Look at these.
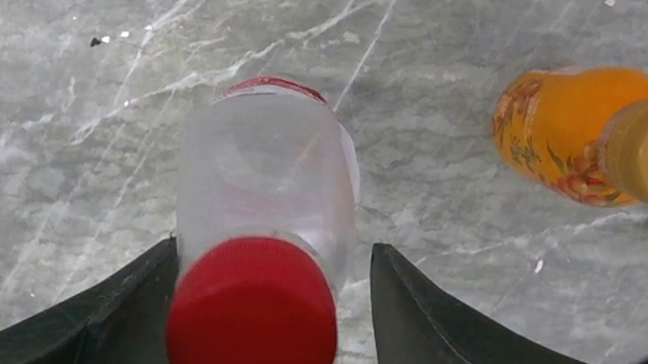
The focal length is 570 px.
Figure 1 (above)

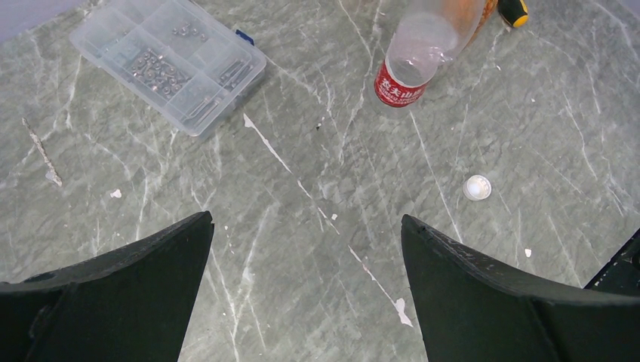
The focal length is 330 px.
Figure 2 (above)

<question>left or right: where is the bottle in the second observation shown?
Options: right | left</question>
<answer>right</answer>
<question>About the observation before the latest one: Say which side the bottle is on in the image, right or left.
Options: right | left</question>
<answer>right</answer>
